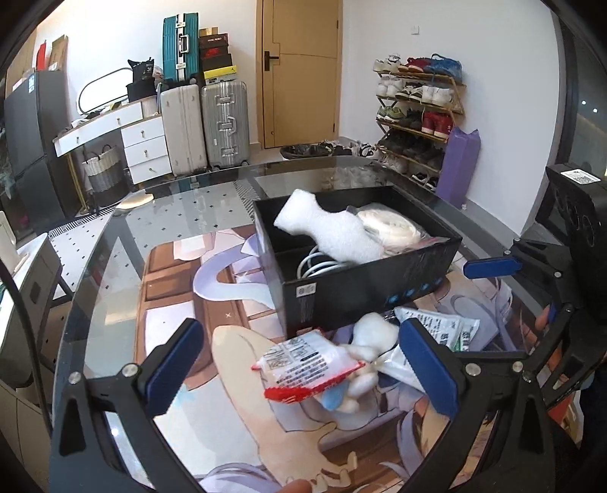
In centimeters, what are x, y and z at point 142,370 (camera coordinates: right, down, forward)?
(-6.0, 4.5, 6.4)

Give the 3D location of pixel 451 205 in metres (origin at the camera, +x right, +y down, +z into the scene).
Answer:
(0.319, -0.100, 0.418)

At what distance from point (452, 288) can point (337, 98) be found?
8.618 ft

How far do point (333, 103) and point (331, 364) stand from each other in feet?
8.882

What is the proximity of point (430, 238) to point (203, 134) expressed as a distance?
5.896 feet

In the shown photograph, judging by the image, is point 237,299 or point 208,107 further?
point 208,107

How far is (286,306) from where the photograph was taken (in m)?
0.153

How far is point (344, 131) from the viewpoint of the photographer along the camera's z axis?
2362 millimetres

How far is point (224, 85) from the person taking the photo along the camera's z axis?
4.288 feet

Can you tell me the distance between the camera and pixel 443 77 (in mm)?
906

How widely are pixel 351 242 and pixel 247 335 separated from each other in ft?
0.390

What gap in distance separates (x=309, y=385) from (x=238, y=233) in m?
0.235

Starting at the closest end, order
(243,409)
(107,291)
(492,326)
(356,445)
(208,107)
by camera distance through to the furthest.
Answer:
1. (356,445)
2. (243,409)
3. (492,326)
4. (107,291)
5. (208,107)

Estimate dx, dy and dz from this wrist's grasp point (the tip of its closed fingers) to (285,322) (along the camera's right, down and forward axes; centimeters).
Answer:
(-1.2, 1.7, 3.6)

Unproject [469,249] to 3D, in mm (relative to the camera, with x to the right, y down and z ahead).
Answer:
(263, -4, 297)

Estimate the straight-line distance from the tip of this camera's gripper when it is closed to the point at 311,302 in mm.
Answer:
29

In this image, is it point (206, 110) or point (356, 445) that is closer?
point (356, 445)

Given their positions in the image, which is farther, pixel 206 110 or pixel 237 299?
pixel 206 110

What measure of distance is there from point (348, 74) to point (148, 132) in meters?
2.025

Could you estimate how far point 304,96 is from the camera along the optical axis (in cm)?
203.5

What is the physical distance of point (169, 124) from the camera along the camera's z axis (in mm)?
1309

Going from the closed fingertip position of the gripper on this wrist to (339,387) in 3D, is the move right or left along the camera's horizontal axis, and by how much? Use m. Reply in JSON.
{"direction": "right", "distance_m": 0.024}

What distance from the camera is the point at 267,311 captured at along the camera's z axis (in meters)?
0.212

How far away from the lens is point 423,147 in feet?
4.579

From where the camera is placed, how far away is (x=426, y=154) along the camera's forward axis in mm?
1342

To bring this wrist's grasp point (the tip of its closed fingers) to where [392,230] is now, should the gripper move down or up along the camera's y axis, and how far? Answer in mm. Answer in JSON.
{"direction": "up", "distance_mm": 56}

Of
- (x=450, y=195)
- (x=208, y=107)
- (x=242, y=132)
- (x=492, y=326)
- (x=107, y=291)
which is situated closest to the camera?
(x=492, y=326)
